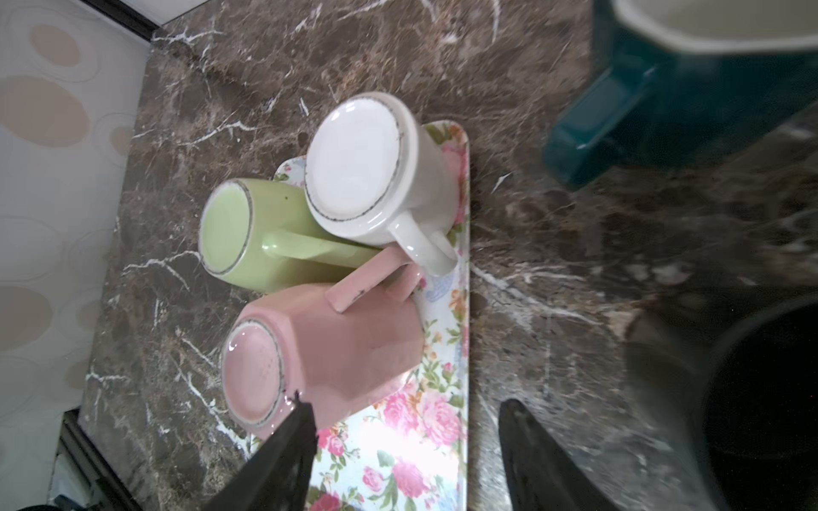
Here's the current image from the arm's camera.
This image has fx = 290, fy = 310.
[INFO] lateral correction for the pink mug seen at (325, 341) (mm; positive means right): -42
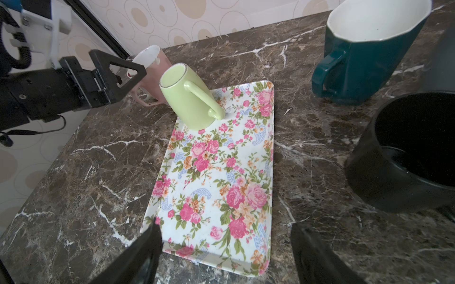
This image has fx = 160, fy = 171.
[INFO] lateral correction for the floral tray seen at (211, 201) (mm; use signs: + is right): -27
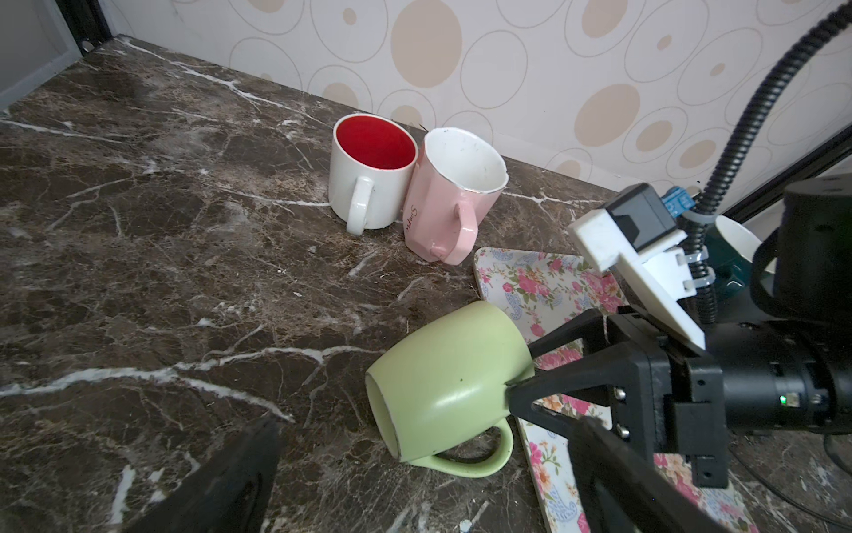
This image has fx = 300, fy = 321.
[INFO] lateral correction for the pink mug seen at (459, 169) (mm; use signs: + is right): 39
